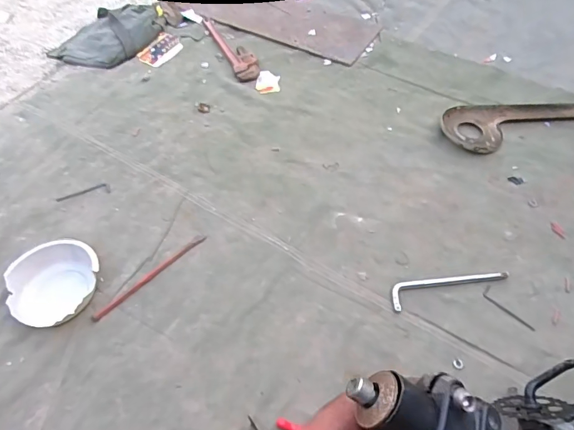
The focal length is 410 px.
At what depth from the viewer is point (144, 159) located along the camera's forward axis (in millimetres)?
1043

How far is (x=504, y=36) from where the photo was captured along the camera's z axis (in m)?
1.34

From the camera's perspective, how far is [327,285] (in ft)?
2.79

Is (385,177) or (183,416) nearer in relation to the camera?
(183,416)

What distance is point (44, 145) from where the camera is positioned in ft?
3.48

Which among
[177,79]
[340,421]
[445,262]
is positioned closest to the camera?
[340,421]

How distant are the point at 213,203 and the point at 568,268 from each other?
781 mm

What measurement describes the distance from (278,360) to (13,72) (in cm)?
117.2

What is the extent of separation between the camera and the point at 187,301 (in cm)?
84.0

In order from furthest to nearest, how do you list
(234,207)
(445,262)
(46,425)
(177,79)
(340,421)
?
(177,79)
(234,207)
(445,262)
(46,425)
(340,421)

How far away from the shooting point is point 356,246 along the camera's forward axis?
90.3cm

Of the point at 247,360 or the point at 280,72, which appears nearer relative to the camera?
the point at 247,360

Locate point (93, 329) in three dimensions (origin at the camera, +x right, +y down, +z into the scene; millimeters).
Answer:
(-378, 224, 802)

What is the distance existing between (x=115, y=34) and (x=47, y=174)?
1.815 feet

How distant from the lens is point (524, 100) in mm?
1165

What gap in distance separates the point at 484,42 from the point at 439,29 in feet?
0.49

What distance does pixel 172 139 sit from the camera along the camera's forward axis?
1.09m

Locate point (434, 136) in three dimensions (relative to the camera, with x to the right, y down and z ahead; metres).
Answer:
(0.387, -0.205, 1.075)

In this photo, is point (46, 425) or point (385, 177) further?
point (385, 177)

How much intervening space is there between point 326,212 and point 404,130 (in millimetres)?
353

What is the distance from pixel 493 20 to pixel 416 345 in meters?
1.19

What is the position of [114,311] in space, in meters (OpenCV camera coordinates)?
(-0.347, 0.195, 0.824)

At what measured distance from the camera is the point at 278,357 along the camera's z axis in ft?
2.54
